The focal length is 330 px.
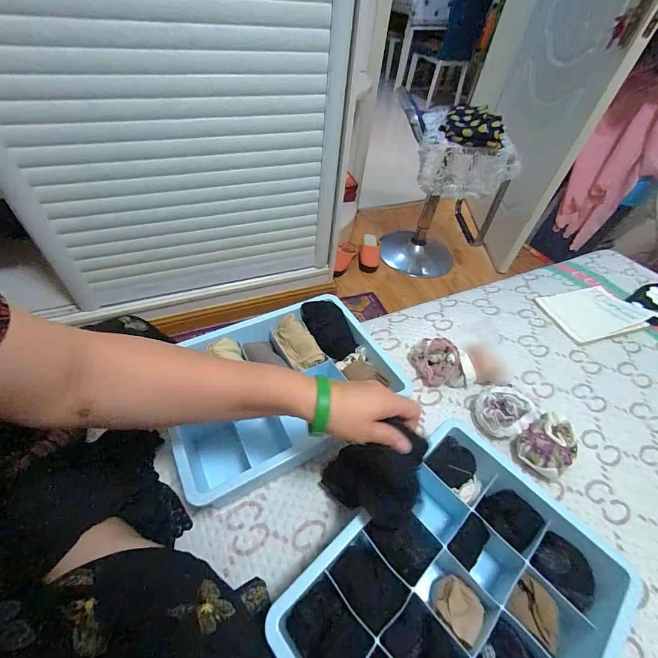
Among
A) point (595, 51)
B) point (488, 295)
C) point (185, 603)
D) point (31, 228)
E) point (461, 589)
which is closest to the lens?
point (185, 603)

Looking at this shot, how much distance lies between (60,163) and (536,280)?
1.094 meters

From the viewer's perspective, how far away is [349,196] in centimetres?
154.7

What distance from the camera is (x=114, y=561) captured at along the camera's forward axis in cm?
31.6

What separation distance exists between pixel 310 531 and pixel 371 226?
1.550m

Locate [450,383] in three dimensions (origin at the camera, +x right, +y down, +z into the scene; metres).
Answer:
(0.198, 0.089, 0.544)

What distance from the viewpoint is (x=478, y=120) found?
1060mm

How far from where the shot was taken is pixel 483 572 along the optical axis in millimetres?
392

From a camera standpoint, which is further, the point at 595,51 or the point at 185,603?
the point at 595,51

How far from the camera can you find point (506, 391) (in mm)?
510

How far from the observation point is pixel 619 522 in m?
0.434

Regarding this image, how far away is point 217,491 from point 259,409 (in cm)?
11.6

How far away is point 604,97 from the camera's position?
1.071m

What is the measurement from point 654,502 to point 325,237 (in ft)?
3.266

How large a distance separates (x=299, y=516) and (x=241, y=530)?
0.071 meters

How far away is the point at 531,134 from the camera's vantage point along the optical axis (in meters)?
1.362

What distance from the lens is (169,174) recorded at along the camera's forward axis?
2.762 ft

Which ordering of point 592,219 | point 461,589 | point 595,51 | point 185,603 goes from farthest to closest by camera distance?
1. point 592,219
2. point 595,51
3. point 461,589
4. point 185,603

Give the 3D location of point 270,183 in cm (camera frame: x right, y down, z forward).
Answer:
(-16.6, -41.3, 94.8)

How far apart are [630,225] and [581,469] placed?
1.428 m

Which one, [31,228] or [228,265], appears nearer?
[31,228]

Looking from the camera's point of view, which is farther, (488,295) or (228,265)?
(228,265)

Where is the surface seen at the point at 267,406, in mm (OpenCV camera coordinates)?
(-58, 73, 316)
